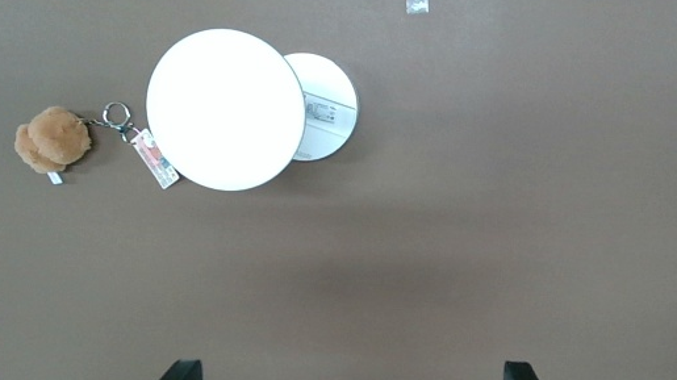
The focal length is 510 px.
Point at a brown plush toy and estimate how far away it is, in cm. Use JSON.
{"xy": [54, 141], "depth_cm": 55.1}
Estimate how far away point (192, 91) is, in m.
0.362
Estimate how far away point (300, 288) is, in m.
0.624
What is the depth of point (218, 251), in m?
0.616
